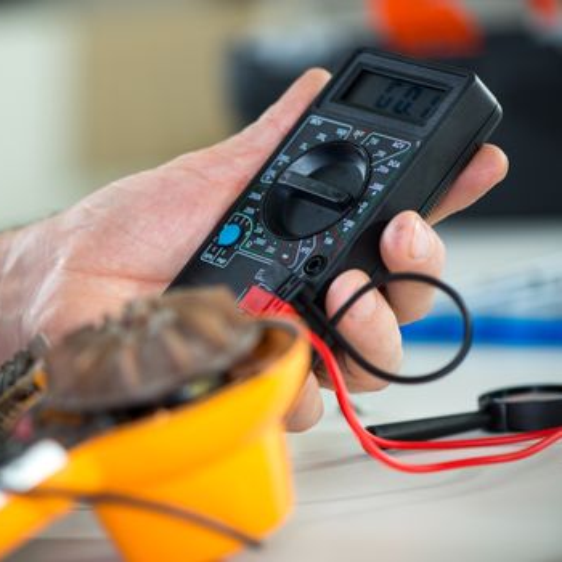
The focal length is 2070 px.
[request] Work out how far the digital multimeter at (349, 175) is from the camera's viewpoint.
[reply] 74.5 centimetres
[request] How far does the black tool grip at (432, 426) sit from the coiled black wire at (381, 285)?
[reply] 6.6 centimetres
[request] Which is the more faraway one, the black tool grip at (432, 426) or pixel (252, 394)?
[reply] The black tool grip at (432, 426)
